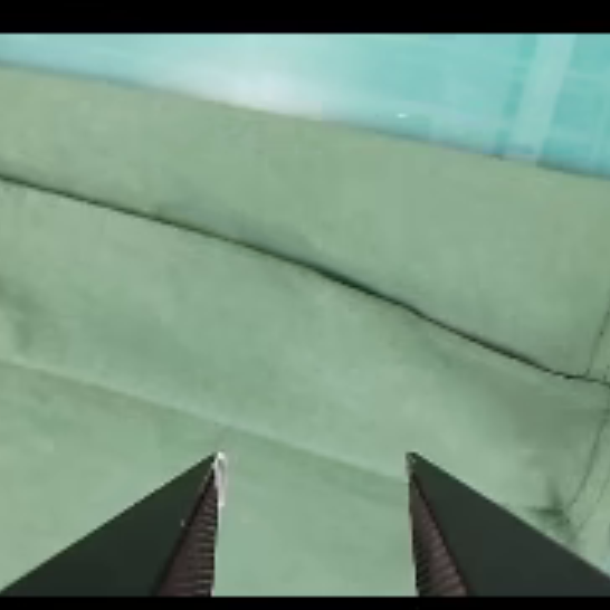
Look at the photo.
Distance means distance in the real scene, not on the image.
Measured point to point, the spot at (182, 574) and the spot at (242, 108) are twenty centimetres apart.
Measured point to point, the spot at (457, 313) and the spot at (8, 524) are twenty-one centimetres apart.
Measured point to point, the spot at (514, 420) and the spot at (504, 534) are sixteen centimetres apart.
